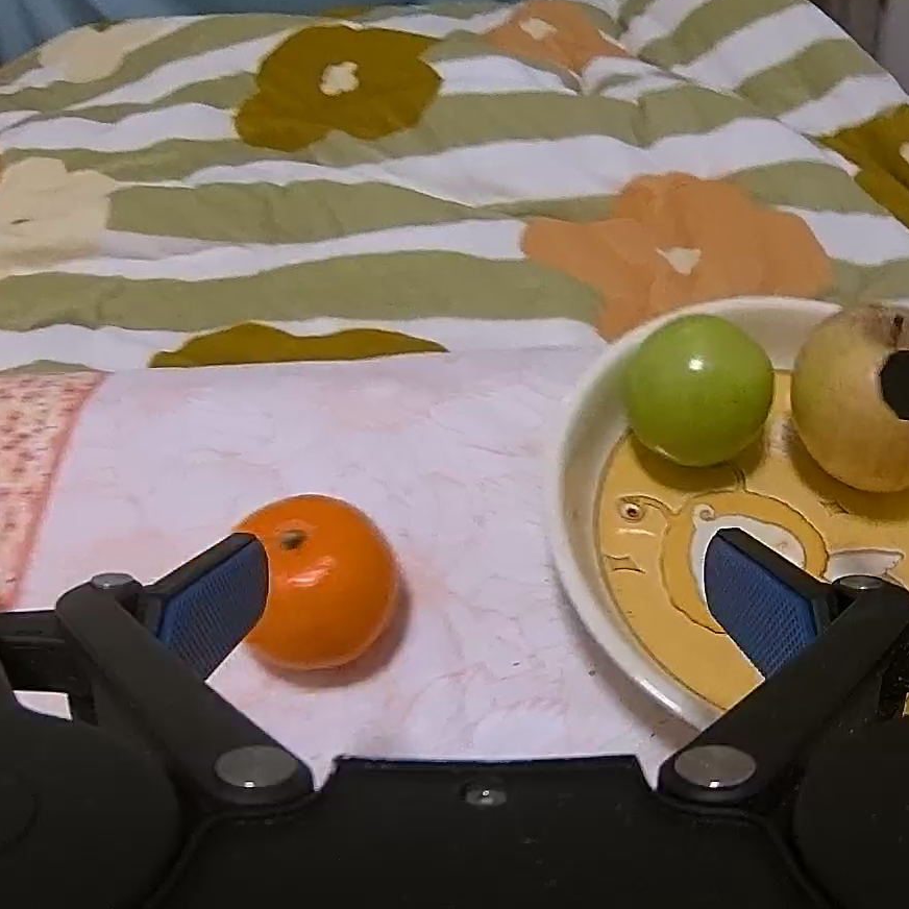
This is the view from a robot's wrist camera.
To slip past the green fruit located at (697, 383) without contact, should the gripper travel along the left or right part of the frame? Left.
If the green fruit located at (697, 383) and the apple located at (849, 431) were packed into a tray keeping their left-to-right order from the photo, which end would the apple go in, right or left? Right.
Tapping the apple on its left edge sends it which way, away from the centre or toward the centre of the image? Away from the centre.
